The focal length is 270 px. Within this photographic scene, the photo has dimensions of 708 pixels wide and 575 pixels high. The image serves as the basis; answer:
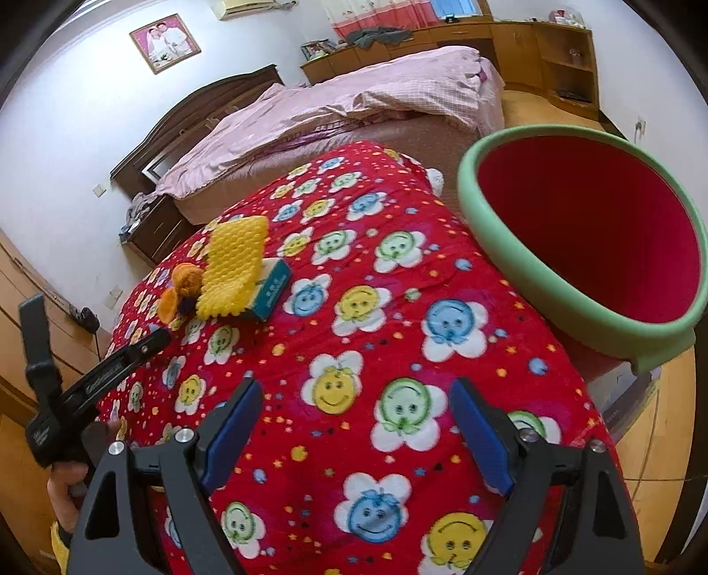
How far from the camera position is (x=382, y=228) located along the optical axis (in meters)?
0.206

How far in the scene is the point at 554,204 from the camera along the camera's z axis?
0.242m

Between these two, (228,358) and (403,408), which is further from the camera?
(228,358)

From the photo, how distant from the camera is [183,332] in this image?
24.3cm

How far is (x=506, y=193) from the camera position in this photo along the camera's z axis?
23.2cm

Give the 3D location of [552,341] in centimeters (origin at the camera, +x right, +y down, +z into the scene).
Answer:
(10.2, 1.7, 11.3)

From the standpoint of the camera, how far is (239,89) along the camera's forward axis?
1.834 m

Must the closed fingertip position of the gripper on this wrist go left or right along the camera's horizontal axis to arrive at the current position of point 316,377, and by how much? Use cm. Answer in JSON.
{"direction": "left", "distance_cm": 2.4}

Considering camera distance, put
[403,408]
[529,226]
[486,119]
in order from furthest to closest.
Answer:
[486,119], [529,226], [403,408]

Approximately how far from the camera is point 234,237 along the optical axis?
0.626 ft

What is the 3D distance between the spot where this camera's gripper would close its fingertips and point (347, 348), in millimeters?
33

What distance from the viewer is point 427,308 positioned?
5.98 inches

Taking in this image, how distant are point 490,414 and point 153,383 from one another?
29.8 centimetres

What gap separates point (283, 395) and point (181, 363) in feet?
0.443

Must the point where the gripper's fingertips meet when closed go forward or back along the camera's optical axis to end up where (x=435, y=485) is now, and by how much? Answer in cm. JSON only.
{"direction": "back", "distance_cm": 3.1}

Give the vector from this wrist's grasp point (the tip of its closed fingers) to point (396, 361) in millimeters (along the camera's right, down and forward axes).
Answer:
(21, -8, 13)

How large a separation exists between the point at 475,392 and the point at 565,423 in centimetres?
5.3

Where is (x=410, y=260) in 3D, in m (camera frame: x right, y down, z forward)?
(0.037, -0.031, 0.176)

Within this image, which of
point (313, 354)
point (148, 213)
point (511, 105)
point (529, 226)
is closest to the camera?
point (313, 354)

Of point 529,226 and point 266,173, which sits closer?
point 529,226

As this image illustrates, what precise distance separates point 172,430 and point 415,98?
80.0 cm

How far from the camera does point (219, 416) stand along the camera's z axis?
0.082 meters

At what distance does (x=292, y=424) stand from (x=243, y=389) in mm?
56

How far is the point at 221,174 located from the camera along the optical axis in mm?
1105

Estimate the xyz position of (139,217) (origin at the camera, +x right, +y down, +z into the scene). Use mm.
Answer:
(-1489, -621, 1358)

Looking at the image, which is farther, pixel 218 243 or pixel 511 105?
pixel 511 105

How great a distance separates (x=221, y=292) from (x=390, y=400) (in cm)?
14.1
